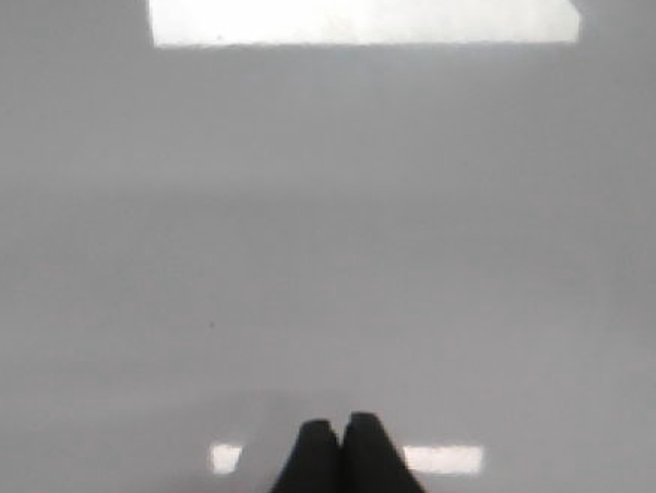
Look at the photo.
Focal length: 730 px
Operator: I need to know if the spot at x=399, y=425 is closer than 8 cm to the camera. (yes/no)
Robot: no
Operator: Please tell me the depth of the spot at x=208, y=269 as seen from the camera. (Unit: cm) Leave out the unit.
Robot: 16.4
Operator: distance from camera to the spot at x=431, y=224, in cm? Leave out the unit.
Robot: 16.7
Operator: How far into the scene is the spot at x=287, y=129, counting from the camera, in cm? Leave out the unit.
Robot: 17.0
